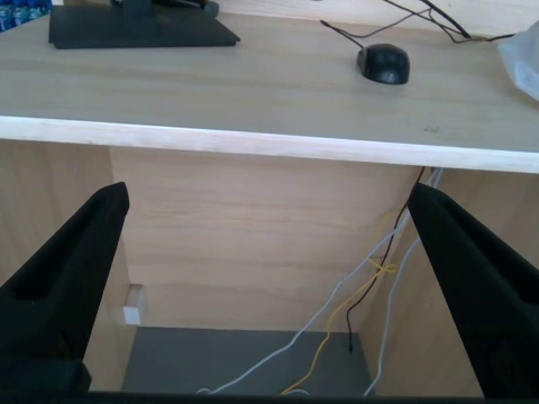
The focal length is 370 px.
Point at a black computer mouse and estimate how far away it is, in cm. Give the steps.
Position in the image: (383, 60)
Endpoints: (357, 63), (409, 63)
Apparent span = 409 − 357 = 52 px
Real span ≈ 5.6 cm
Distance from the camera = focal length × real span ÷ apparent span = 370 × 5.6 ÷ 52 = 39.8 cm
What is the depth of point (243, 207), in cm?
91.6
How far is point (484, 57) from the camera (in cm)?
54.2
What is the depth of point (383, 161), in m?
0.29
